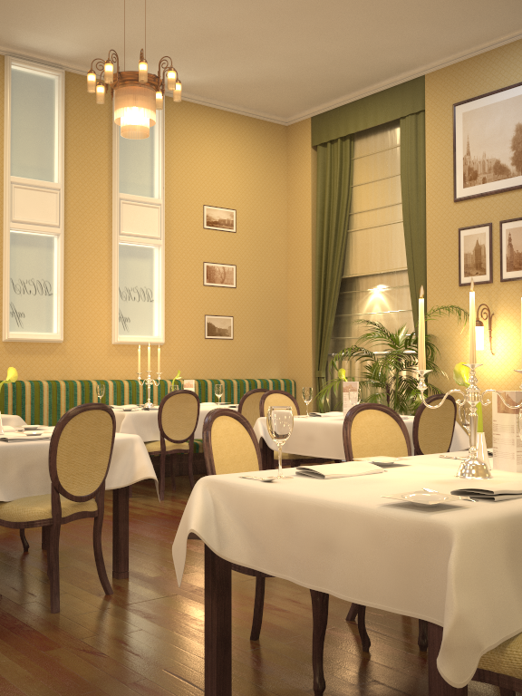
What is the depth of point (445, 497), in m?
2.151
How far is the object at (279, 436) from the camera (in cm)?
258.1
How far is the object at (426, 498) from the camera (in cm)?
202.5
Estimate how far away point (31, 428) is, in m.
4.817
